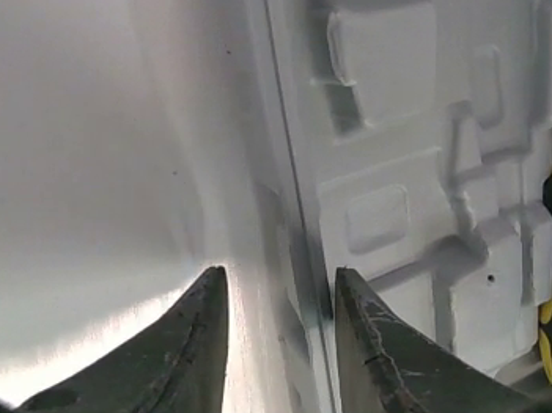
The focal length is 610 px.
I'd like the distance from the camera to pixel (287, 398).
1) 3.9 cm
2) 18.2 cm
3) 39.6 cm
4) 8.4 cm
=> 2
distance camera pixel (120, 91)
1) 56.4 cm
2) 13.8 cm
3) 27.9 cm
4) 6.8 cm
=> 2
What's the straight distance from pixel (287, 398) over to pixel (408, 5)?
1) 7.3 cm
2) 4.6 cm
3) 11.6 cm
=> 3
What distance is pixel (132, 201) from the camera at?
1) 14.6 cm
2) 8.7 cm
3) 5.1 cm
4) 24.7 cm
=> 1
